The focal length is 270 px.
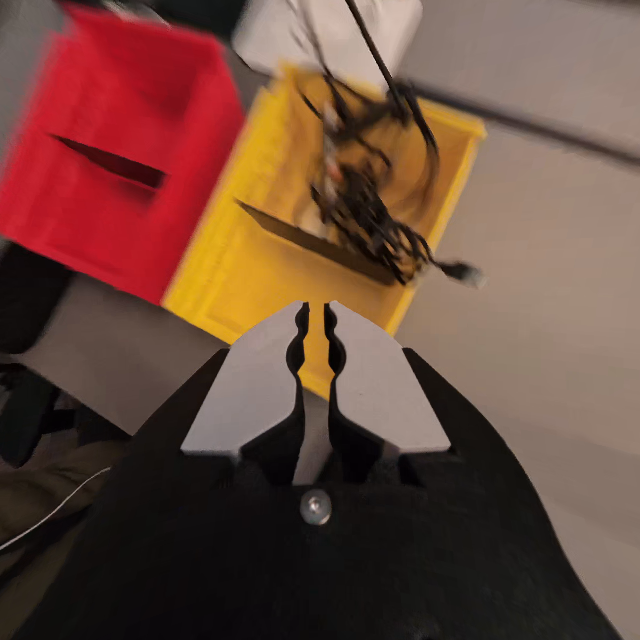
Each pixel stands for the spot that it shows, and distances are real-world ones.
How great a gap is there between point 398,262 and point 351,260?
0.216ft

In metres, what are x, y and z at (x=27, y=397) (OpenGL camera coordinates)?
(-0.581, -0.154, -0.533)

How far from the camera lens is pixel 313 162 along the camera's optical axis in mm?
362

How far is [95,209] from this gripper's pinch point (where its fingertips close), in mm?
456

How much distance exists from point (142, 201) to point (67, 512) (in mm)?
426

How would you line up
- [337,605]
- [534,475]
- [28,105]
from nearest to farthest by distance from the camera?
[337,605], [534,475], [28,105]

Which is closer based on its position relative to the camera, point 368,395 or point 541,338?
point 368,395

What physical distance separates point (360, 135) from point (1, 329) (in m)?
0.576

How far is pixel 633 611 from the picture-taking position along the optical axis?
0.903 feet

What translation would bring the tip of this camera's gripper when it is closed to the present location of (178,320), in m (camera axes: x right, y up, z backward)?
(-0.200, -0.008, -0.238)

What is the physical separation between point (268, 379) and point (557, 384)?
14.43 inches

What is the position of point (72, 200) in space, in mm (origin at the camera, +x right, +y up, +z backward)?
(-350, 169, -380)

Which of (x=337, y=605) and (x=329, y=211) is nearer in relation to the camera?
(x=337, y=605)

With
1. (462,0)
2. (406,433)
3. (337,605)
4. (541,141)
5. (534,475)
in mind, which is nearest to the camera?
(337,605)

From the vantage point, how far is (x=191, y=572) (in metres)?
0.043

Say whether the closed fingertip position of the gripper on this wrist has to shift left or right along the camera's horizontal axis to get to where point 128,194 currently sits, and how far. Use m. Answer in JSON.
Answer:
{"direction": "left", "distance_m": 0.289}

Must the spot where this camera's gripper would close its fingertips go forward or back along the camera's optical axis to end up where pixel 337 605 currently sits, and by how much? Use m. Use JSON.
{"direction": "back", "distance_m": 0.106}

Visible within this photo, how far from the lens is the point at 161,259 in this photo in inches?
12.72

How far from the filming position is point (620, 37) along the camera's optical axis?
32.2 cm

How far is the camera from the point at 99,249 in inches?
16.09

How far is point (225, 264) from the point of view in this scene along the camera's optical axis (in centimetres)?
32.1

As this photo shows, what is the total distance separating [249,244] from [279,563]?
0.372 metres

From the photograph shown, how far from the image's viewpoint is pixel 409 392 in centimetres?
7.9

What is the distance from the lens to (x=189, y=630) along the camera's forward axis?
0.037 meters

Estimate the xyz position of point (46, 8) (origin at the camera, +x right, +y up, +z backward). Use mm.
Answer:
(-466, 529, -457)

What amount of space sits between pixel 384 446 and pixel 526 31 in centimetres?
53.9

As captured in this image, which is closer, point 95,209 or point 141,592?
point 141,592
